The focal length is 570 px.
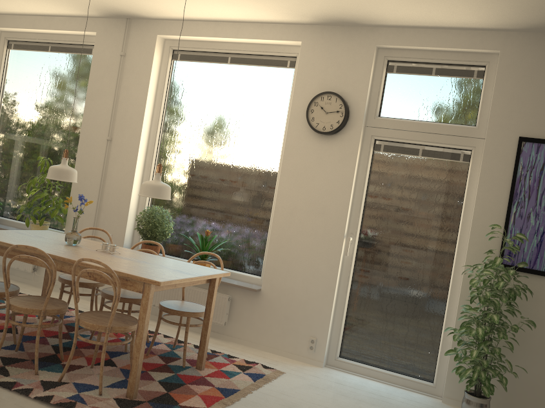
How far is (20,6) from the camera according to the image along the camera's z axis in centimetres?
601

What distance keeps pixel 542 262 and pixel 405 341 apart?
1235 mm

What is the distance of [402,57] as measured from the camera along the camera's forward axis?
476 centimetres

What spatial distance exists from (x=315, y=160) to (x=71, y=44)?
3257 mm

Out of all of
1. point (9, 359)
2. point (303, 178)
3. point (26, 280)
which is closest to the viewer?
point (9, 359)

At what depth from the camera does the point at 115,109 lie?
229 inches

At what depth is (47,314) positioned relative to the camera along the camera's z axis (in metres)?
3.67

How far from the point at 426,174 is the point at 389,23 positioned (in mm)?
1263

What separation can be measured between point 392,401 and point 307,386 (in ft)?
2.10

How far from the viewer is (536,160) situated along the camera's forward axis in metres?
4.22

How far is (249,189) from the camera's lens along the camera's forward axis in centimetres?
537

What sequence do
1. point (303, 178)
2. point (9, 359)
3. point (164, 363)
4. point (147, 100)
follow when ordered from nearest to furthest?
1. point (9, 359)
2. point (164, 363)
3. point (303, 178)
4. point (147, 100)

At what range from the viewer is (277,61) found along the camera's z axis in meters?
5.32

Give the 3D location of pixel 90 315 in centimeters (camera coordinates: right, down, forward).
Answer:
(-117, 72, 371)

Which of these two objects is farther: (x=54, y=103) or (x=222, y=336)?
(x=54, y=103)

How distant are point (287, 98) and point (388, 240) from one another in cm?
161

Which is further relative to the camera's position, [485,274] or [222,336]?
[222,336]

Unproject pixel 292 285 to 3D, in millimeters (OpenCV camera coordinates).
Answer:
(174, 710, 4967)

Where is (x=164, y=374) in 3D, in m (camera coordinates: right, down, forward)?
(-0.75, 1.19, 4.02)

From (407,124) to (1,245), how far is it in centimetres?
322

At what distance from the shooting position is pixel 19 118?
6594 mm

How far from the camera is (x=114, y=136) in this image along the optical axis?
19.1 ft

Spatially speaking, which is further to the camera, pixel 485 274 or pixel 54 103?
pixel 54 103
